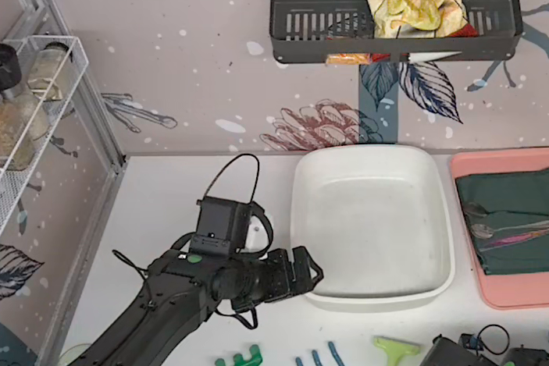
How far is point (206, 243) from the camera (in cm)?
68.5
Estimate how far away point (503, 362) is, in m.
0.65
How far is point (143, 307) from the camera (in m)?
0.56
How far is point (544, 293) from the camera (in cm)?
99.8
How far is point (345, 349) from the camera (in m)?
0.93
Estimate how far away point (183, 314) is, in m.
0.57
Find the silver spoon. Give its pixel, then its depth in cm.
(481, 231), 106.9 cm
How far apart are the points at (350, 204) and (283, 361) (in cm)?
34.5
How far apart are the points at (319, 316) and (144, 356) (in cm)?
39.7
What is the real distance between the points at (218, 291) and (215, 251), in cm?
6.7
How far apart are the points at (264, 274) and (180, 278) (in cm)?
17.4
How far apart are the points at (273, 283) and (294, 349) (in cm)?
21.0
